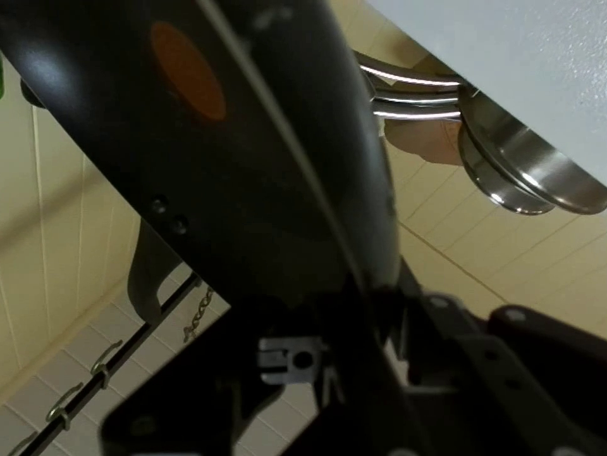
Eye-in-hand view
camera distance: pixel column 471, row 201 less than pixel column 520, row 182? (yes/no)
no

Am I right that pixel column 503, row 294 is closer to the camera than pixel column 41, row 358, or not? (yes/no)
no

closer to camera: pixel column 423, row 270 or pixel column 112, row 387?
pixel column 112, row 387

Could you estimate how far pixel column 407, row 151 is from the camera? Give it in cm. Number only.
101.8

Now find how far pixel column 41, row 358 is from pixel column 407, row 151. Give it in cm. Number only.
97.5

